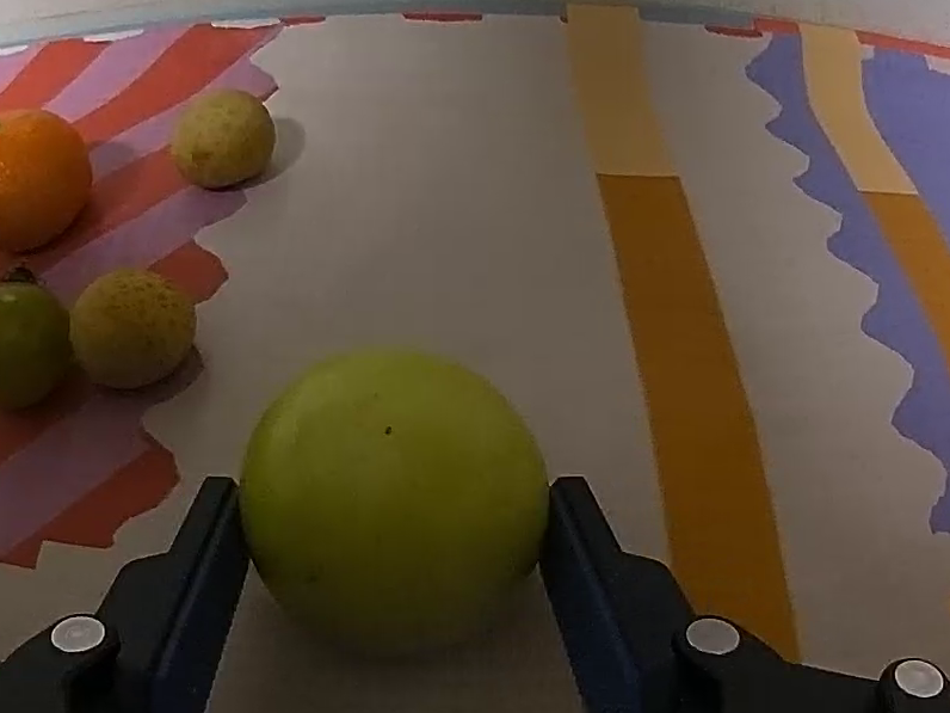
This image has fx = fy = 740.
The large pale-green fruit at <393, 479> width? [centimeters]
4.4
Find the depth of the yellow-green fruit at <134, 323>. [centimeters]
14.7
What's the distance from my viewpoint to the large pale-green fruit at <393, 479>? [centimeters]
9.5
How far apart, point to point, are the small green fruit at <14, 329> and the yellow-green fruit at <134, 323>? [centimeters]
2.8
